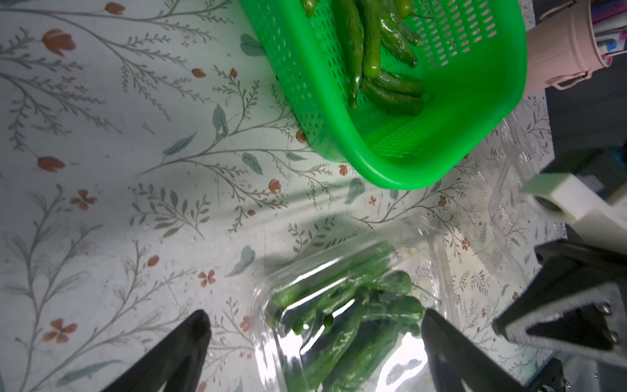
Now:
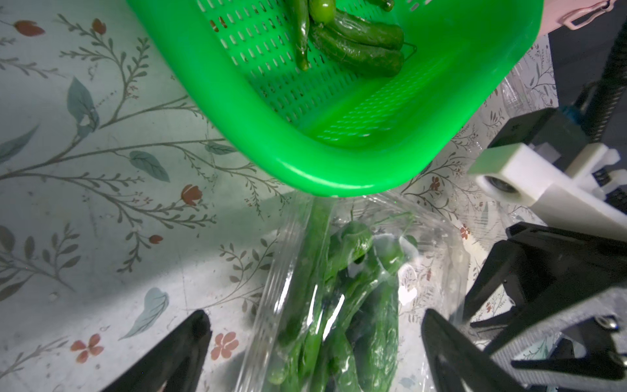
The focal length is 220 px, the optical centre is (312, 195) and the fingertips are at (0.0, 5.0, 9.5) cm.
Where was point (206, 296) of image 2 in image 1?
[277, 257]
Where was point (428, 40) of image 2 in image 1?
[442, 92]
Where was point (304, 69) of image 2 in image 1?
[353, 107]
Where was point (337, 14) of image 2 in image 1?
[380, 72]
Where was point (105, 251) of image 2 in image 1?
[223, 215]
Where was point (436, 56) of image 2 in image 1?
[448, 105]
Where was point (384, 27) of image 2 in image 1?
[411, 81]
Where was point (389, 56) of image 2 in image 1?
[413, 101]
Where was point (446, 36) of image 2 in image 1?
[456, 91]
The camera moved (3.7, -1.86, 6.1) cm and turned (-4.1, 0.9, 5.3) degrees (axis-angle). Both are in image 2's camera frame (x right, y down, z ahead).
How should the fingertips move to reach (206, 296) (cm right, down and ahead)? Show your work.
Match in image 1: (277, 257)
Lens distortion: small
Without the rotation = (277, 257) rotated by (4.1, -0.9, -5.3) degrees = (279, 244)
Shift in x = 279 - 206 = 73 px
Pixels from centre = 279 - 312 = -33 px
Depth = (focal length * move right - pixels from centre * move ahead) / shift = (220 * 3.7 - (-33) * 6.1) / 73 = (814 - (-201.3)) / 73 = 1015.3 / 73 = 13.9 cm
Right of the camera: about -6.8 cm
Down from the camera: about 6.0 cm
From the fingertips = (right, down, depth) - fingertips = (-6.8, 6.0, 13.9) - (0.0, 5.0, 9.5) = (-6.8, 1.0, 4.4) cm
If I closed now, would that point be between the fingertips? no
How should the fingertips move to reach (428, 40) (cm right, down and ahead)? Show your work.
Match in image 1: (442, 92)
Lens distortion: small
Without the rotation = (442, 92) rotated by (4.1, -0.9, -5.3) degrees = (431, 61)
Shift in y = 61 - 40 = 21 px
Pixels from centre = 61 - 195 = -134 px
Depth = (focal length * move down - pixels from centre * move ahead) / shift = (220 * (-1.86) - (-134) * 6.1) / 21 = (-409.2 - (-817.4)) / 21 = 408.2 / 21 = 19.4 cm
Right of the camera: about 10.2 cm
Down from the camera: about -12.8 cm
From the fingertips = (right, down, depth) - fingertips = (10.2, -12.8, 19.4) - (0.0, 5.0, 9.5) = (10.2, -17.8, 9.9) cm
If I closed now, would that point be between the fingertips? no
